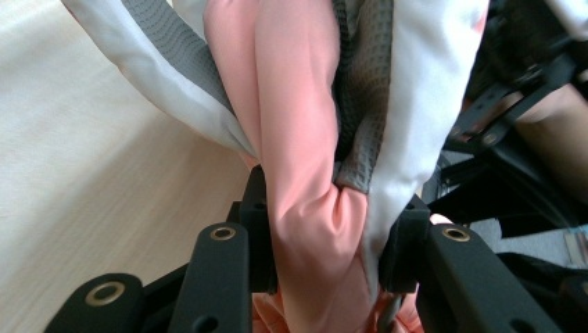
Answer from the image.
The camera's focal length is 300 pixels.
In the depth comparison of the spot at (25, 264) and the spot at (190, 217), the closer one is the spot at (25, 264).
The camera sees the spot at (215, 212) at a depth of 17.1 cm.
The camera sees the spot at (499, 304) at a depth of 5.3 cm.
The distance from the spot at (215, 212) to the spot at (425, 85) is 13.6 cm.
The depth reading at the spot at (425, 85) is 6.5 cm.
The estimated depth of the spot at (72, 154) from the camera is 14.2 cm.
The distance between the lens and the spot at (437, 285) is 7.1 cm.
